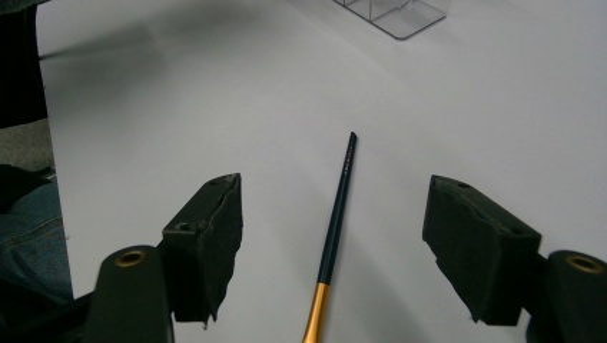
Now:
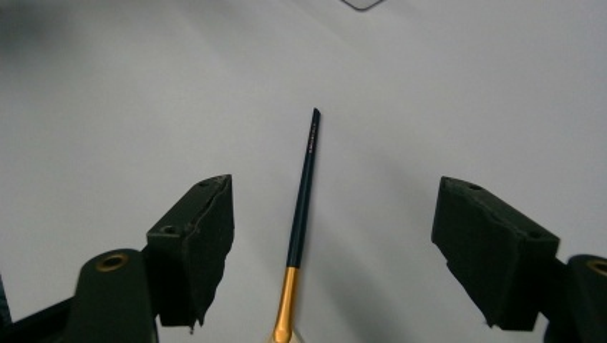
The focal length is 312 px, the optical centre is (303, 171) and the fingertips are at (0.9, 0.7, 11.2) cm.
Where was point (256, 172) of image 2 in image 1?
[294, 190]
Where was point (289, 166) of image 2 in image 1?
[325, 186]
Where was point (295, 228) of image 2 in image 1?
[327, 245]
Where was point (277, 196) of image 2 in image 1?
[312, 213]
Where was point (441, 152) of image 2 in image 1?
[468, 166]
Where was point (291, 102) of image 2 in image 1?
[330, 125]
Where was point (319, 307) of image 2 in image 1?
[346, 324]
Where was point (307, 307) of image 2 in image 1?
[334, 325]
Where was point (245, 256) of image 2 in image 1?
[281, 270]
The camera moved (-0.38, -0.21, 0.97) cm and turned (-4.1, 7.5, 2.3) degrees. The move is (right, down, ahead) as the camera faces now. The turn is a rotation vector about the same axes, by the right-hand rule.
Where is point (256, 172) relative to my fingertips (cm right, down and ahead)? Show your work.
Same point in image 1: (294, 190)
Lens distortion: small
With the camera's turn undone = (294, 190) rotated by (4.1, -7.5, -2.3) degrees = (253, 169)
Parallax in x = 253 - 256 = -3 px, too small to triangulate
Estimated depth ~ 19.8 cm
Right of the camera = (x - centre x) * depth / focal length = (256 - 303) * 19.8 / 312 = -3.0 cm
Down from the camera = (y - centre y) * depth / focal length = (172 - 171) * 19.8 / 312 = 0.1 cm
Offset = (right, down, depth) - fingertips = (-3.0, 0.1, 19.8) - (0.9, 0.7, 11.2) = (-3.9, -0.6, 8.6) cm
If I closed now, would that point be between the fingertips? no
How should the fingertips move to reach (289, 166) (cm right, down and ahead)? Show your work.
Same point in image 1: (325, 186)
Lens distortion: small
With the camera's turn undone = (325, 186) rotated by (4.1, -7.5, -2.3) degrees = (284, 164)
Parallax in x = 284 - 289 = -5 px, too small to triangulate
Estimated depth ~ 19.8 cm
Right of the camera = (x - centre x) * depth / focal length = (289 - 303) * 19.8 / 312 = -0.9 cm
Down from the camera = (y - centre y) * depth / focal length = (166 - 171) * 19.8 / 312 = -0.3 cm
Offset = (right, down, depth) - fingertips = (-0.9, -0.3, 19.8) - (0.9, 0.7, 11.2) = (-1.8, -1.0, 8.6) cm
If I closed now, would that point be between the fingertips? no
